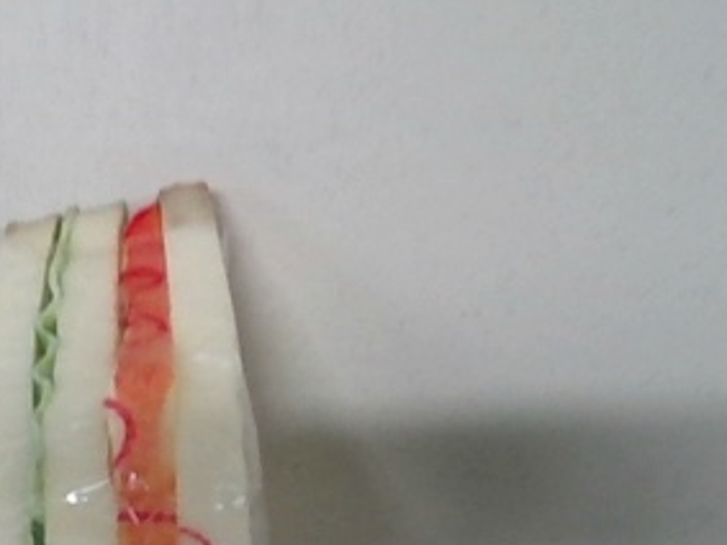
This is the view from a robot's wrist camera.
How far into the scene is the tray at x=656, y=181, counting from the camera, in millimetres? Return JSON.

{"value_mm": 231}

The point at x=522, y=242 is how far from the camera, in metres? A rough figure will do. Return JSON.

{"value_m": 0.23}

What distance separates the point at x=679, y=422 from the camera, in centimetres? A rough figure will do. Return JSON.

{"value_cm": 23}

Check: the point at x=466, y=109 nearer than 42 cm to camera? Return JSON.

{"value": true}

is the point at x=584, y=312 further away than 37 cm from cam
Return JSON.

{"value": false}

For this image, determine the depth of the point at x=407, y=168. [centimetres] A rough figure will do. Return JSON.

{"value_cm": 23}

